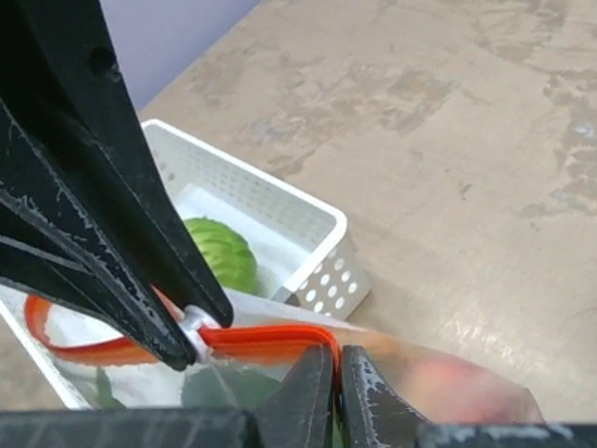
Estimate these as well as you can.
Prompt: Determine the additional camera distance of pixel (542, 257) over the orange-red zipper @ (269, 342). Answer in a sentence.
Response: It's 0.272 meters farther away.

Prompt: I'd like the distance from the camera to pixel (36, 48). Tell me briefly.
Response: Estimated at 0.154 meters.

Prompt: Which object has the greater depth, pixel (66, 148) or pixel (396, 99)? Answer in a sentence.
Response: It would be pixel (396, 99).

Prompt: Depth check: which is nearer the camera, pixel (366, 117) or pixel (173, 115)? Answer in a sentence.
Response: The nearer one is pixel (366, 117).

